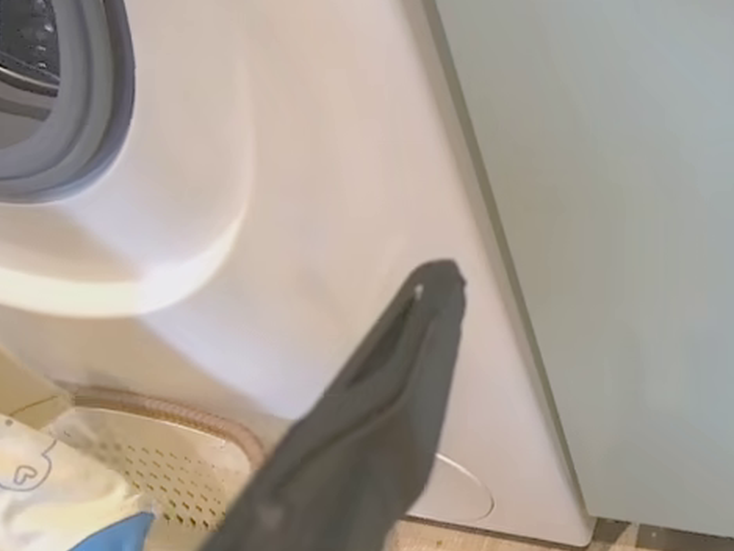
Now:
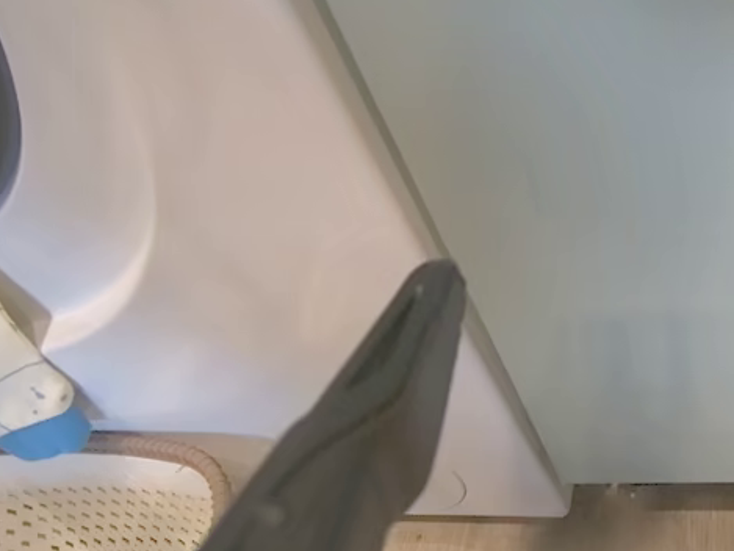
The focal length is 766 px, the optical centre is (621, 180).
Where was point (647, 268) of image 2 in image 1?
[709, 324]
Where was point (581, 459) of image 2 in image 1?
[607, 493]
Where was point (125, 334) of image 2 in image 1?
[202, 309]
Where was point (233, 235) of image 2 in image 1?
[316, 236]
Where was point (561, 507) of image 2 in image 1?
[581, 537]
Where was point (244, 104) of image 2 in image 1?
[350, 118]
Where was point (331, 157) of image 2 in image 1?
[422, 177]
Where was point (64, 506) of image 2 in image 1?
[107, 460]
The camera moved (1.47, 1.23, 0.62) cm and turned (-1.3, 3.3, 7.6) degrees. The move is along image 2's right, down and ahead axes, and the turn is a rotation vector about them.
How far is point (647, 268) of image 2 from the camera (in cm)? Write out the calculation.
Same point in image 1: (709, 324)
Lens distortion: small
Corrected for the turn = (709, 324) rotated by (1.3, -3.3, -7.6) degrees = (681, 296)
Parallax in x = 681 - 647 = 34 px
Pixels from centre = 681 - 621 = 60 px
Depth = (focal length · move right - pixels from centre · move ahead) / parallax = (766 · 1.47 - 60 · 0.62) / 34 = (1126.02 - 37.2) / 34 = 1088.82 / 34 = 32.0 cm
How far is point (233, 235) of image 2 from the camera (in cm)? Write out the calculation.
Same point in image 1: (316, 236)
Lens distortion: small
Corrected for the turn = (316, 236) rotated by (1.3, -3.3, -7.6) degrees = (274, 263)
Parallax in x = 274 - 233 = 41 px
Pixels from centre = 274 - 621 = -347 px
Depth = (focal length · move right - pixels from centre · move ahead) / parallax = (766 · 1.47 - (-347) · 0.62) / 41 = (1126.02 - (-215.14)) / 41 = 1341.16 / 41 = 32.7 cm
